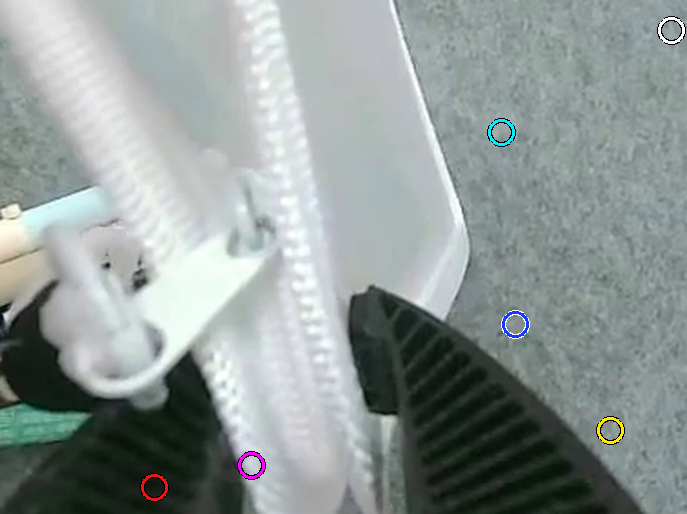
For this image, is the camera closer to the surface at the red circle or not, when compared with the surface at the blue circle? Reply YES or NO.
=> YES.
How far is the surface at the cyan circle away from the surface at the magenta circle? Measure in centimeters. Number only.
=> 23.4
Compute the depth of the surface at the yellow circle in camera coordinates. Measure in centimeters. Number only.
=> 31.6
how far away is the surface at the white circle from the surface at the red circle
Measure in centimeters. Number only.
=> 32.9
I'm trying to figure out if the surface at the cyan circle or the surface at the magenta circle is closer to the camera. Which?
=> surface at the magenta circle
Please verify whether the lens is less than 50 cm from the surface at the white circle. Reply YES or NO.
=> YES.
